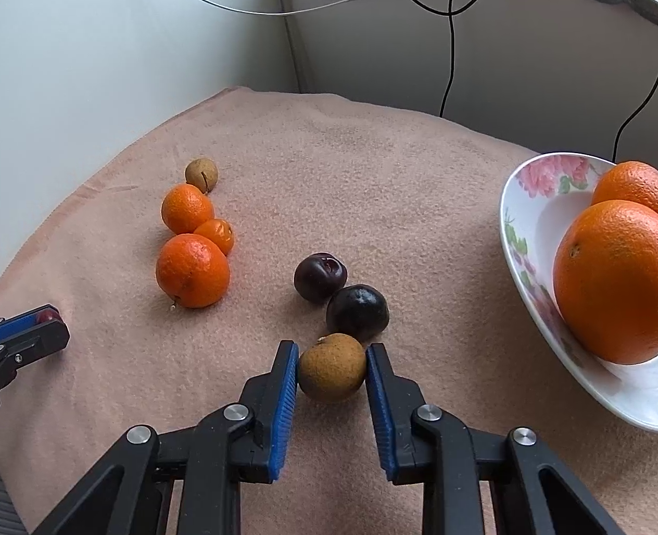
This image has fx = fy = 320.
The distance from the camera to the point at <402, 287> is 6in.
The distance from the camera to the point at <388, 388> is 3in.
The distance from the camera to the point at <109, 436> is 5in.
